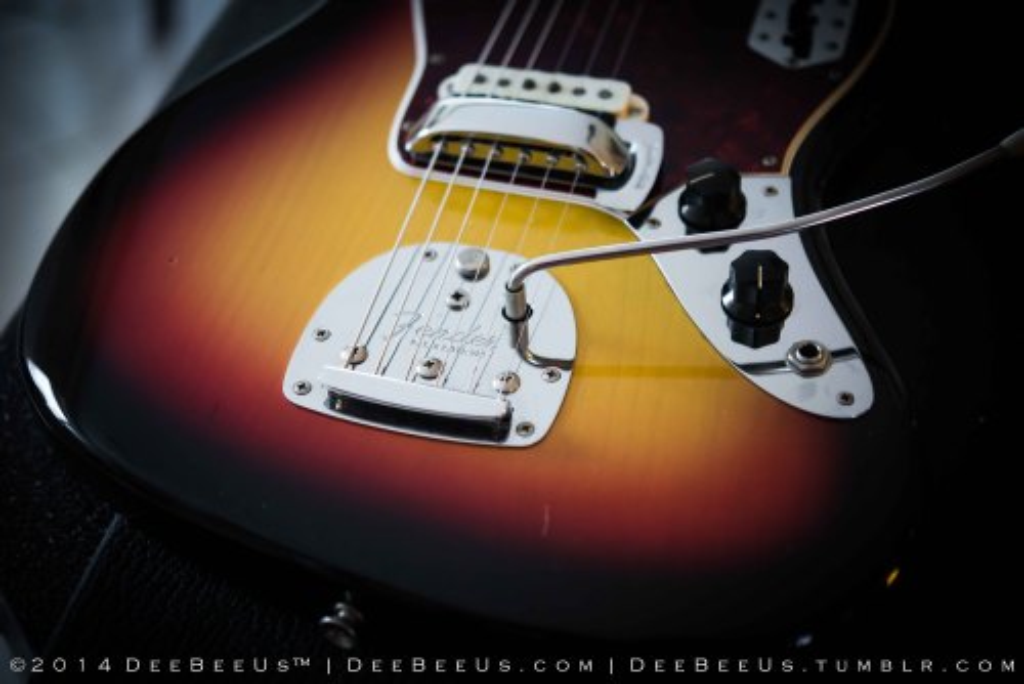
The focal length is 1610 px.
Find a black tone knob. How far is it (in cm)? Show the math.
Pixel: (756, 297)
Endpoints: (752, 347), (760, 250)
Apparent size = sqrt((760 - 752)^2 + (347 - 250)^2) = 97 px
True size: about 3.0 cm
Distance = focal length * true size / apparent size = 1610 * 3.0 / 97 = 49.8 cm
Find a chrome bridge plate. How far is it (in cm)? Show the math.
Pixel: (435, 349)
Endpoints: (295, 345), (574, 355)
Apparent size = sqrt((574 - 295)^2 + (355 - 345)^2) = 279 px
True size: about 8.8 cm
Distance = focal length * true size / apparent size = 1610 * 8.8 / 279 = 50.8 cm
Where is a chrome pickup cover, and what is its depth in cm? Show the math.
Pixel: (543, 144)
Endpoints: (416, 123), (660, 166)
Apparent size = sqrt((660 - 416)^2 + (166 - 123)^2) = 248 px
True size: about 8.6 cm
Distance = focal length * true size / apparent size = 1610 * 8.6 / 248 = 55.8 cm
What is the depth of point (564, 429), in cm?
48.8
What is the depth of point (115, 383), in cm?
50.8
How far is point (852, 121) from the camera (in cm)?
58.5
